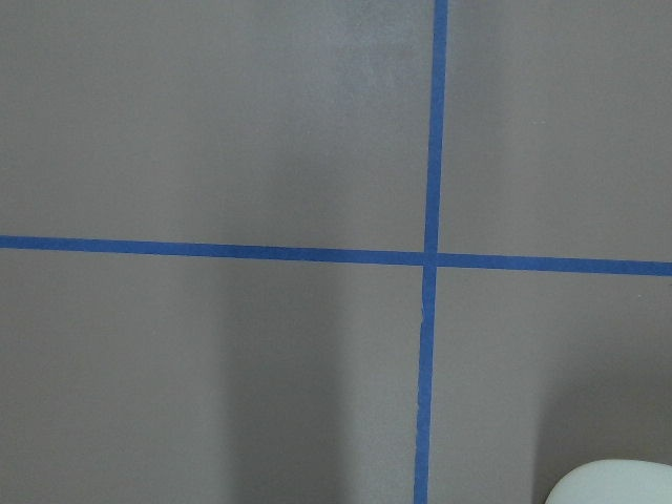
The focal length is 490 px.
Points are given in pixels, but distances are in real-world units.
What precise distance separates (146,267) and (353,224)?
16.5cm

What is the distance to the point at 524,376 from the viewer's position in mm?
354

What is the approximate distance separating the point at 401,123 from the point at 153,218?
20.5 centimetres

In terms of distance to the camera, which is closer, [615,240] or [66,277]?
[615,240]

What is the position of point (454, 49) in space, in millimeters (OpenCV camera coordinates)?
(87, -150, 363)

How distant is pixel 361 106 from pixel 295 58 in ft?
0.21

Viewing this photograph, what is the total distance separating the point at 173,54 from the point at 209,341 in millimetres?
227

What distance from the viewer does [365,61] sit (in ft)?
1.21

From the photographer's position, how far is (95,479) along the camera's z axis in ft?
1.24

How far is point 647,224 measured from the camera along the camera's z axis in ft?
1.15

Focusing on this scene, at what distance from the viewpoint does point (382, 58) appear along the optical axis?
367 millimetres

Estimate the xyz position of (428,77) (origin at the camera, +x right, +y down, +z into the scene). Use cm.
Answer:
(6.9, -13.0, 36.4)

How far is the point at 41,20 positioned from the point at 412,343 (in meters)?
0.39

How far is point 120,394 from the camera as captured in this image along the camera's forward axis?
0.38 meters

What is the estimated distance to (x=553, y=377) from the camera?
35.2cm

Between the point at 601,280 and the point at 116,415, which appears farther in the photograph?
the point at 116,415

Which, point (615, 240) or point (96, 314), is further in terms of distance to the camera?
point (96, 314)

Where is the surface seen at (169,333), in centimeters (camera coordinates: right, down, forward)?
(-13.0, 6.4, 37.6)

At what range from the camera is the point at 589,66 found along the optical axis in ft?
1.16

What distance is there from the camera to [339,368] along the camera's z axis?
36.5 centimetres

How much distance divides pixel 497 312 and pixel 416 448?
11.7 cm
